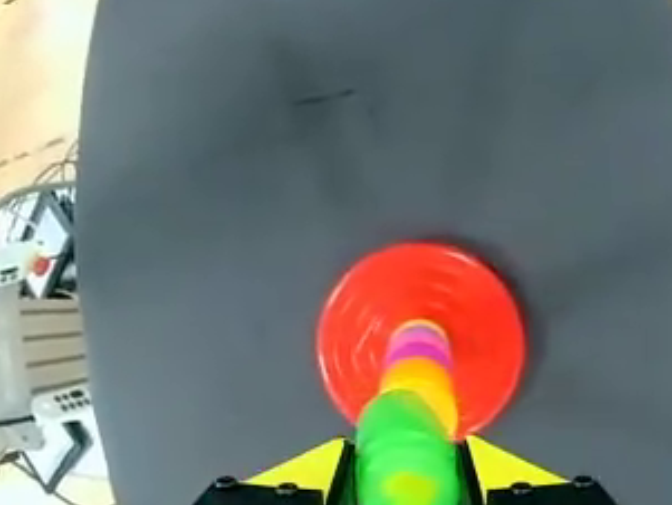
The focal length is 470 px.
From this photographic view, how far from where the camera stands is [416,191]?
0.397 m

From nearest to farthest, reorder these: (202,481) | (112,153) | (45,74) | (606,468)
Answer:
(606,468), (202,481), (112,153), (45,74)

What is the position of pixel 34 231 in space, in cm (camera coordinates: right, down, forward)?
(-77.1, -6.1, 101.9)

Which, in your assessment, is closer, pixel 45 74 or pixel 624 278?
pixel 624 278

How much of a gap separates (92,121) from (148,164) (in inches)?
4.54

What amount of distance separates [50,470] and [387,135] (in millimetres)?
1224

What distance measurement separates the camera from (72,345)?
672 mm

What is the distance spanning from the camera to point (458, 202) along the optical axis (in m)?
0.388

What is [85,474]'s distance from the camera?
125.4 cm

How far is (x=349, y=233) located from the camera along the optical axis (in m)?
0.409

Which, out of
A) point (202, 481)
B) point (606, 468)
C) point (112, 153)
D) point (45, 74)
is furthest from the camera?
point (45, 74)

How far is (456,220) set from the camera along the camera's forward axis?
15.24 inches

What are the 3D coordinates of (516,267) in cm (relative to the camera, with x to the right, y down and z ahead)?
(14.9, 1.1, 37.2)

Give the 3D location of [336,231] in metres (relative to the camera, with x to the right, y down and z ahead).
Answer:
(0.000, -0.018, 0.412)

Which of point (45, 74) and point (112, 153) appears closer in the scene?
point (112, 153)

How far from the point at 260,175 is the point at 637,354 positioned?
37.5cm

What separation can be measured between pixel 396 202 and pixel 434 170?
42 millimetres

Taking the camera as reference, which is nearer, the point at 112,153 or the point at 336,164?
the point at 336,164

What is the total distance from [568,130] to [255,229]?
0.293 m

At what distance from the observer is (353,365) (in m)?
0.378

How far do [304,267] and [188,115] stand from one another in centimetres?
20.4

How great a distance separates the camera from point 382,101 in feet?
1.347

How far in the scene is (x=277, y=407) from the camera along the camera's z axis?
41.5 centimetres
